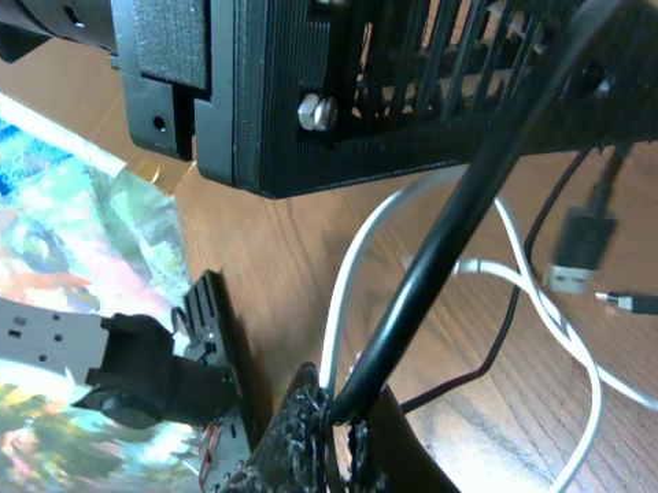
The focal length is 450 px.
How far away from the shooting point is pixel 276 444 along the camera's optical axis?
0.067 metres

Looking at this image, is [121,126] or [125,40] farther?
[121,126]

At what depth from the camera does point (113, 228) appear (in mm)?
919

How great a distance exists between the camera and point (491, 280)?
1.128 ft

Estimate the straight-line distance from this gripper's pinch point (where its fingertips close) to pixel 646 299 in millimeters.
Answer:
260

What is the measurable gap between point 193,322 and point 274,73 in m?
0.555

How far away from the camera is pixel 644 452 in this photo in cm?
23.9

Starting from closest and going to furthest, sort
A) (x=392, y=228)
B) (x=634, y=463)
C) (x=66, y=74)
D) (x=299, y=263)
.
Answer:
(x=634, y=463)
(x=392, y=228)
(x=299, y=263)
(x=66, y=74)

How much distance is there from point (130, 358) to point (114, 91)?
0.552 meters

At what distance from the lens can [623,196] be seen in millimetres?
305

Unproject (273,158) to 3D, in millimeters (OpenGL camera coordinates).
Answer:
(-10, 16, -80)

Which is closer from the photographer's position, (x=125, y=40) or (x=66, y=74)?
(x=125, y=40)

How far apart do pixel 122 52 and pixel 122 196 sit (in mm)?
882

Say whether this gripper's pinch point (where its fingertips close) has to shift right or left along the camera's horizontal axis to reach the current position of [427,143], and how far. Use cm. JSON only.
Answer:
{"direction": "right", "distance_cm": 2.0}

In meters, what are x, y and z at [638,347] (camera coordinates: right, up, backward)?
(0.183, -0.059, -0.262)

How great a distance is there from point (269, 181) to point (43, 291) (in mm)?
1031

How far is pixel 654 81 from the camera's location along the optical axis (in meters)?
0.063

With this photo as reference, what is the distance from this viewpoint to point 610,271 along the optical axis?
288 mm

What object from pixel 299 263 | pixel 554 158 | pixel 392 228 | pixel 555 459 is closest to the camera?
pixel 555 459

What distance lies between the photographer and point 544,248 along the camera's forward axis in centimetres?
32.6

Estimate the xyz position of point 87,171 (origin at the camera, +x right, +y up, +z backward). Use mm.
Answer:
(-457, 141, -833)

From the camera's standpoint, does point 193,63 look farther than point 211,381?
No

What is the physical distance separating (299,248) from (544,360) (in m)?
0.302

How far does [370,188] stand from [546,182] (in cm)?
18.8

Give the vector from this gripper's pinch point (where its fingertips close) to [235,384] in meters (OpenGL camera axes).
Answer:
(-0.097, -0.109, -0.367)

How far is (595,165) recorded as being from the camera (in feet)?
1.072

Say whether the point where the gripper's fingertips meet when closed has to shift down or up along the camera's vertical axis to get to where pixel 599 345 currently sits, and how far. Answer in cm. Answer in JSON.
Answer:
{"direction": "down", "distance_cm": 2.7}
